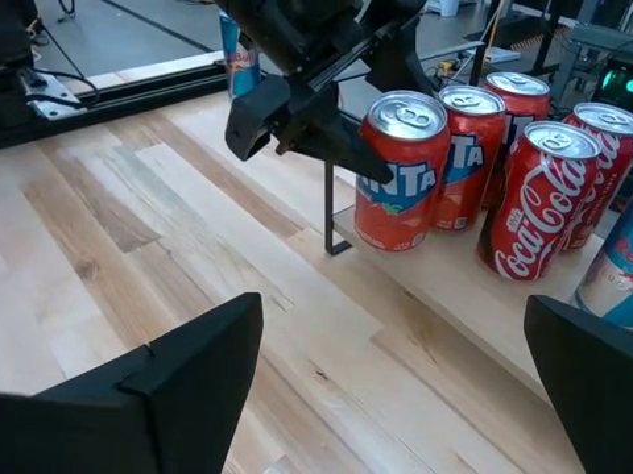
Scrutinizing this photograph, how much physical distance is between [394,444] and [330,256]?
19.6 cm

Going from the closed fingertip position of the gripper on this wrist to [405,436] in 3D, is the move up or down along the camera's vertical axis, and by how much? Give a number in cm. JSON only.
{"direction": "down", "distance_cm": 11.9}

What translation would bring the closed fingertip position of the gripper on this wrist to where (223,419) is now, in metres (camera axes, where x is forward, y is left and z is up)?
(-0.021, 0.039, -0.017)

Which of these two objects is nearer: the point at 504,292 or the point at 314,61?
the point at 314,61

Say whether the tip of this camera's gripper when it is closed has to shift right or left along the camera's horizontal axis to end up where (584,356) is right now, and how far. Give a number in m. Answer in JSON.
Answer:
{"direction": "right", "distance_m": 0.031}

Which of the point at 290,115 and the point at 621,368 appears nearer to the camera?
the point at 621,368

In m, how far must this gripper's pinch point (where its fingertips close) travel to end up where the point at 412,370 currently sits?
0.245

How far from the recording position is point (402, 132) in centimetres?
28.9

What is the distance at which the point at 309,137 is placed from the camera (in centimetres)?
29.3

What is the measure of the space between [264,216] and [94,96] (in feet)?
1.265

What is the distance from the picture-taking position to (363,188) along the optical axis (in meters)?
0.335

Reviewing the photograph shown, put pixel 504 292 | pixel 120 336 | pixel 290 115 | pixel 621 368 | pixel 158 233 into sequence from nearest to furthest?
1. pixel 621 368
2. pixel 290 115
3. pixel 504 292
4. pixel 120 336
5. pixel 158 233

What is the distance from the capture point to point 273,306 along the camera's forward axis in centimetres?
38.6

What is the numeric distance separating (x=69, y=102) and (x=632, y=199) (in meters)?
0.695

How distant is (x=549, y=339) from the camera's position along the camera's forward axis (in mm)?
91

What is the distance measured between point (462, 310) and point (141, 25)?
4.095 meters

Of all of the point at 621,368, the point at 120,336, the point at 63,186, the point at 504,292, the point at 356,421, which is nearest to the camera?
the point at 621,368

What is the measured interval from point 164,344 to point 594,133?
0.339 metres

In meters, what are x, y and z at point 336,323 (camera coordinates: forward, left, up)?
(0.369, -0.018, -0.074)

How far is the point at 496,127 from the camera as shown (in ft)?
1.061

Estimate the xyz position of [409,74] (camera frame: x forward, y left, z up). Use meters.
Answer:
(0.329, -0.073, 0.127)

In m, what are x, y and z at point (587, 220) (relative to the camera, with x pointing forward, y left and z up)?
(0.348, -0.234, 0.014)

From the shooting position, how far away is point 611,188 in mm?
324

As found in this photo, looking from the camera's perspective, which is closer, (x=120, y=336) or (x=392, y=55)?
(x=392, y=55)

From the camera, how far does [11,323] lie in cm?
37.9

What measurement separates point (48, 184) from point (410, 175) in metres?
0.443

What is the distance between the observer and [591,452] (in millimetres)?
77
